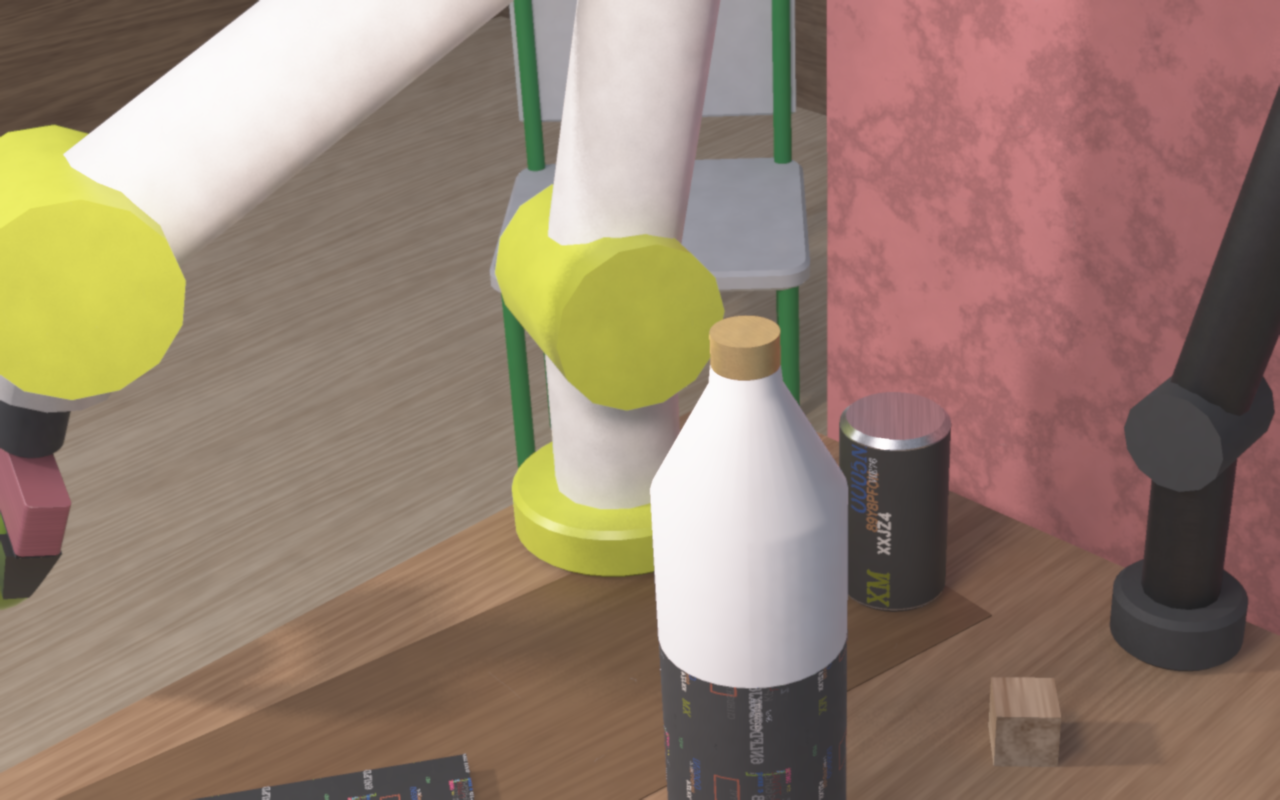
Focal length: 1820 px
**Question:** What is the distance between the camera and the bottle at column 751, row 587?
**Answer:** It's roughly 78.7 cm from the lens.

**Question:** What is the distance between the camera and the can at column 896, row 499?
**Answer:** It's roughly 107.3 cm from the lens.

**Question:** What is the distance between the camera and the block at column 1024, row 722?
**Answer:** It's roughly 97.5 cm from the lens.

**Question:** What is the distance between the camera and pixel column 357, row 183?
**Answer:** It's roughly 403.7 cm from the lens.

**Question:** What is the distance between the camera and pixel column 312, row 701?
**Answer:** It's roughly 106.9 cm from the lens.

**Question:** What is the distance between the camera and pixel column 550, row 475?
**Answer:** It's roughly 121.2 cm from the lens.

